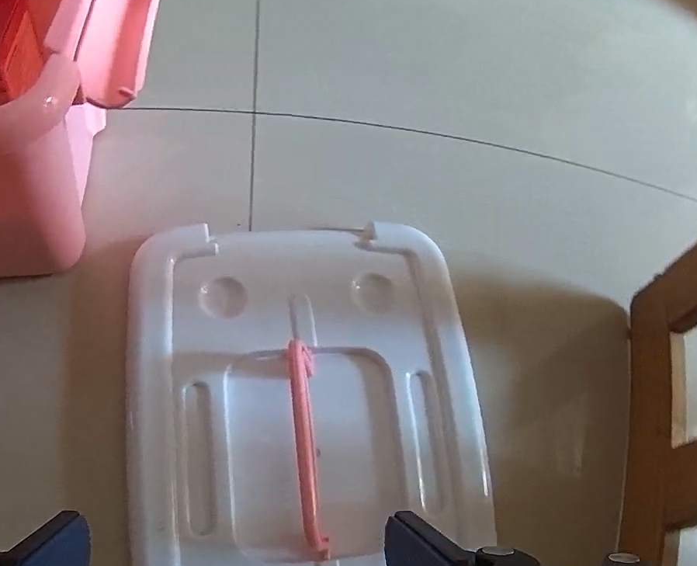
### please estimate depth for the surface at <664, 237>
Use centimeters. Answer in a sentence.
Along the camera's viewing axis, the surface at <664, 237> is 46 cm out.

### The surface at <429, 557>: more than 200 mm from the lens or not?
No.

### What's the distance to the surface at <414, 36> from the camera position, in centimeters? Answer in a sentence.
In this image, the depth of the surface at <414, 36> is roughly 50 cm.

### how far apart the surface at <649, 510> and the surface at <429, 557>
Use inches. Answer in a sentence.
The actual distance between the surface at <649, 510> and the surface at <429, 557> is close to 10 in.

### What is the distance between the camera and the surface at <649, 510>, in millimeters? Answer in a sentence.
The camera is separated from the surface at <649, 510> by 297 mm.

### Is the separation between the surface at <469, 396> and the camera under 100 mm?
No.

